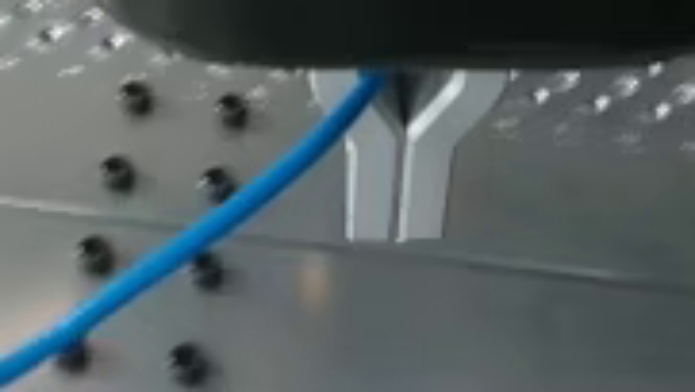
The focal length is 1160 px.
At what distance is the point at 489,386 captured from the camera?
312 millimetres

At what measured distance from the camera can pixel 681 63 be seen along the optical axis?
401 millimetres

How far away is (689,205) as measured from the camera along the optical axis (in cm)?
36.1

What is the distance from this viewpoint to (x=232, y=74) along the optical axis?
37.2 cm

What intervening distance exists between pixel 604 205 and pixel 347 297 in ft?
0.29

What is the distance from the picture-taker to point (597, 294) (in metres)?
0.34

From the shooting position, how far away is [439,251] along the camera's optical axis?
33.7 cm

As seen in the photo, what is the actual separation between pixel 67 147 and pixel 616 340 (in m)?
0.17

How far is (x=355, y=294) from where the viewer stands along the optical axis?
1.065ft

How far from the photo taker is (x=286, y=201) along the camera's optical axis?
34.2cm

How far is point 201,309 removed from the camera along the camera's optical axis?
0.32 m

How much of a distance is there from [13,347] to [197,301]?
49 millimetres

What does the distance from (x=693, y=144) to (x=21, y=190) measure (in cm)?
21.0

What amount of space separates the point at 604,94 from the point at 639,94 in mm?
12

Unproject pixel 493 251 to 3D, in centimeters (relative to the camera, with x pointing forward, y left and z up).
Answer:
(34.0, -4.2, -1.6)

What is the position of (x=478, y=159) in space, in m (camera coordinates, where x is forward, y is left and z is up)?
(0.362, -0.040, 0.011)

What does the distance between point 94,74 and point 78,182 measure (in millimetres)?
44

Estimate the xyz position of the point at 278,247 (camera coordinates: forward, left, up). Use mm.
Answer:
(331, 20, -15)
